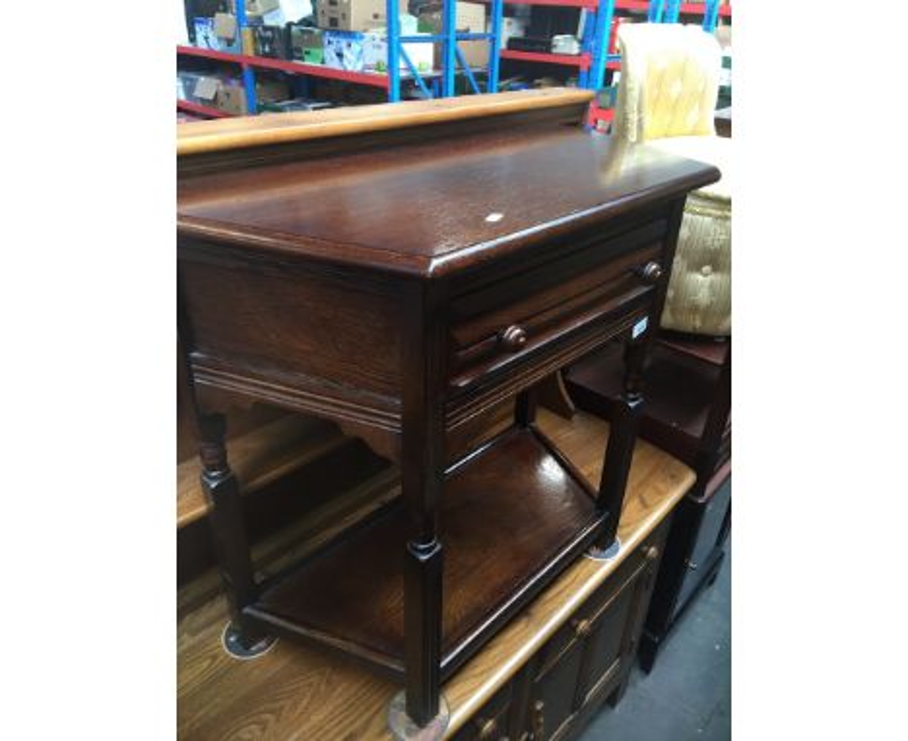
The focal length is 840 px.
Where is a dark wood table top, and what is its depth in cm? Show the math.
Position in the image: (431, 198)
Opposite edges: (179, 222), (718, 175)
Span in pixels = √((718 - 179)² + (222 - 175)²) = 541 px
Physical span ≈ 72.6 cm
Distance = focal length × physical span / span in pixels = 840 × 72.6 / 541 = 112.7 cm
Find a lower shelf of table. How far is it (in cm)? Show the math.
Position in the image: (480, 557)
Opposite edges: (274, 631), (588, 487)
Span in pixels = √((588 - 274)² + (631 - 487)²) = 345 px
Physical span ≈ 63.3 cm
Distance = focal length × physical span / span in pixels = 840 × 63.3 / 345 = 154.1 cm
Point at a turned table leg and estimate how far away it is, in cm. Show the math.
Position in the image: (227, 534)
Opposite edges: (208, 414), (249, 654)
Span in pixels = √((249 - 208)² + (654 - 414)²) = 243 px
Physical span ≈ 38.5 cm
Distance = focal length × physical span / span in pixels = 840 × 38.5 / 243 = 133.1 cm
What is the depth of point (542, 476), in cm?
175.7
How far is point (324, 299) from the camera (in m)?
1.021
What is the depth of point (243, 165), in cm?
125.2
